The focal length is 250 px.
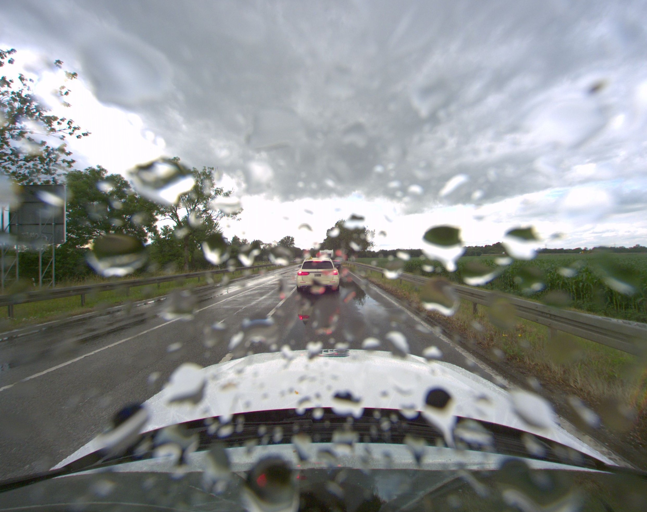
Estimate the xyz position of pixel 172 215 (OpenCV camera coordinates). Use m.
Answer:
(-12.73, -3.35, 21.31)

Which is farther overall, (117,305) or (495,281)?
(495,281)

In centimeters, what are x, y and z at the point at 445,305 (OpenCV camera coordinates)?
(322, 128, 662)

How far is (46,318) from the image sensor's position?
7.04 meters

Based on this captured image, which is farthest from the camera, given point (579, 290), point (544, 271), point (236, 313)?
point (544, 271)

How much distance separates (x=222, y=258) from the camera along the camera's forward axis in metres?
52.1

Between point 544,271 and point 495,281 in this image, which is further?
point 495,281

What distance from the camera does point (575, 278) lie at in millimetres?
10818

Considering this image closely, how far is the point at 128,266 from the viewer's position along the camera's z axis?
104 ft

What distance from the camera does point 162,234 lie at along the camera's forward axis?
4817cm

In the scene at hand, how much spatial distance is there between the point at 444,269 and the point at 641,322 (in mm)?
15172

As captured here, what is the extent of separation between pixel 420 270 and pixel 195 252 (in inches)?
1689

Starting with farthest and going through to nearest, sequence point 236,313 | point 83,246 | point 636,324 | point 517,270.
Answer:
1. point 83,246
2. point 517,270
3. point 636,324
4. point 236,313

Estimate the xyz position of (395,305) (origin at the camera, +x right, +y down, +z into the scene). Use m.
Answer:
(2.17, 1.46, 7.55)

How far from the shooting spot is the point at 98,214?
25812mm

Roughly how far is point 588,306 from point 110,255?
4080 cm

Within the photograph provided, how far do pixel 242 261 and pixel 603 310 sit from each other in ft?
189

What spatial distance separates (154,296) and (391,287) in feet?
34.0

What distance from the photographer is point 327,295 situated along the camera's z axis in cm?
995

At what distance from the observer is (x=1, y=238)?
21645 mm

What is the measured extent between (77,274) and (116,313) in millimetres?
23266

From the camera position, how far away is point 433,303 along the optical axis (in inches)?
277

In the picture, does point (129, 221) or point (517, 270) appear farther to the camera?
point (129, 221)
